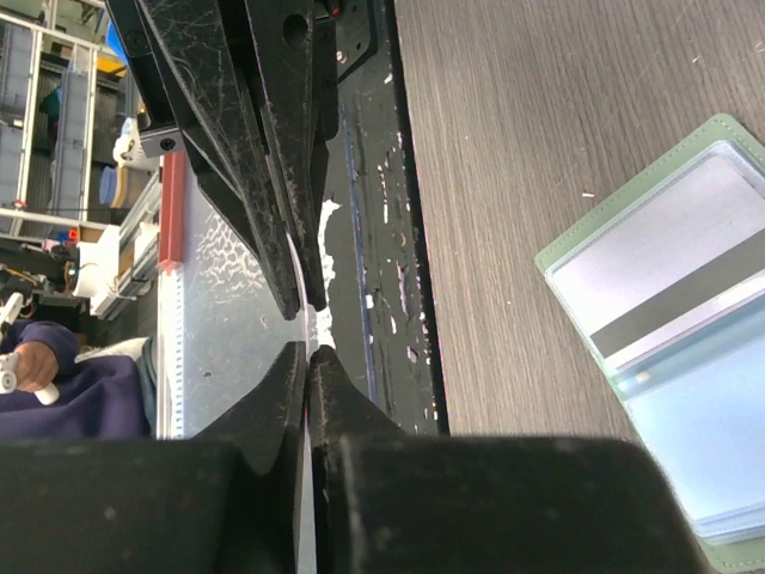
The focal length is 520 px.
Is a 4 in forward movement of the gripper going to overshoot the sage-green card holder at (686, 272) with the fingertips? (Y/N)
Y.

Should the robot move its gripper left or right to line up with the grey-white credit card?
right

Does the gripper undershoot the grey-white credit card with its fingertips when it advances 3.5 in in its pointing direction? (Y/N)
N.

Are the fingertips left or right of the sage-green card holder at (686, 272) from this viewpoint?
left

